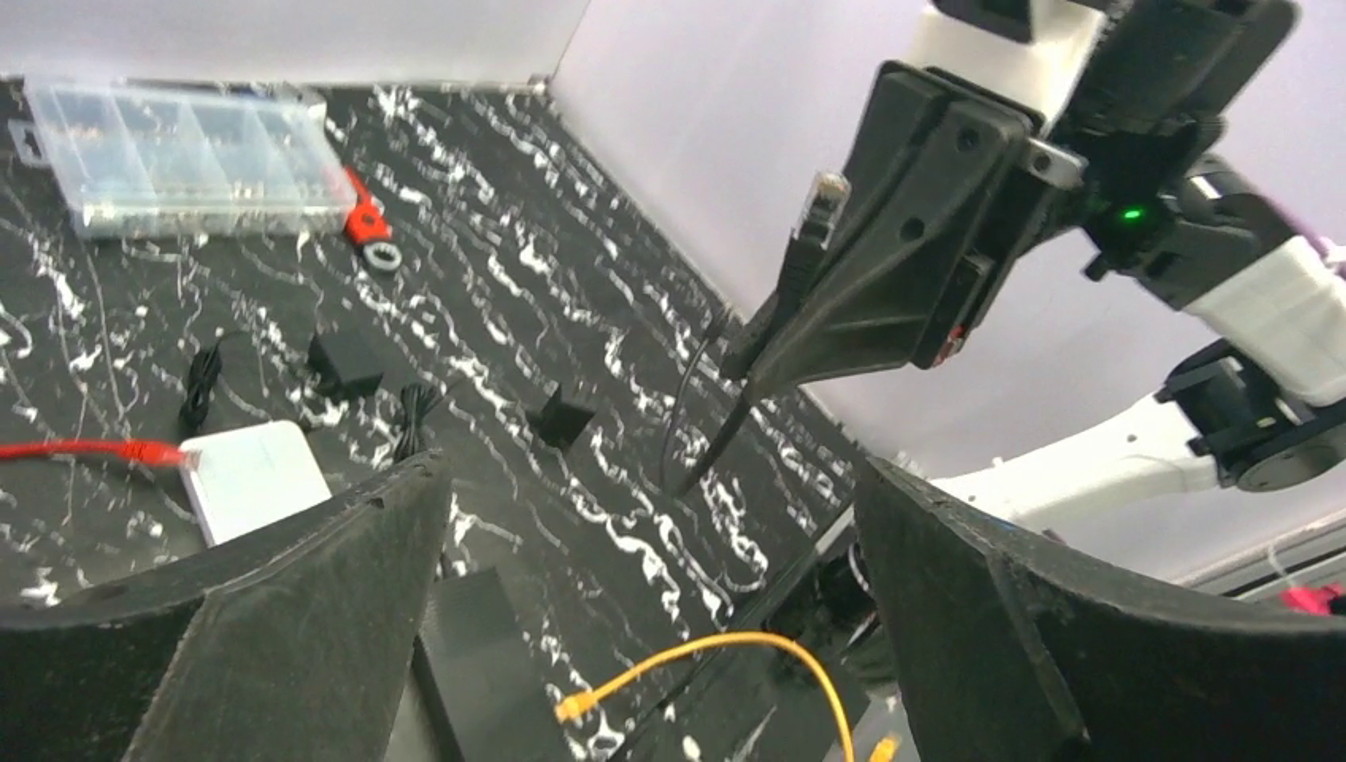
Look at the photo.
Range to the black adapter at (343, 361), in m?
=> about 0.515 metres
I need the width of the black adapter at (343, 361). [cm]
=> about 5.4 centimetres
